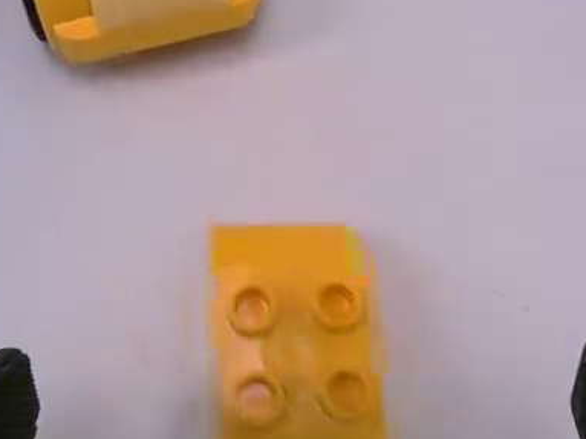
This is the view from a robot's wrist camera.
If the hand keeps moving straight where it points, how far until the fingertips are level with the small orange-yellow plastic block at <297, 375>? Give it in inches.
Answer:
Around 0.2 inches.
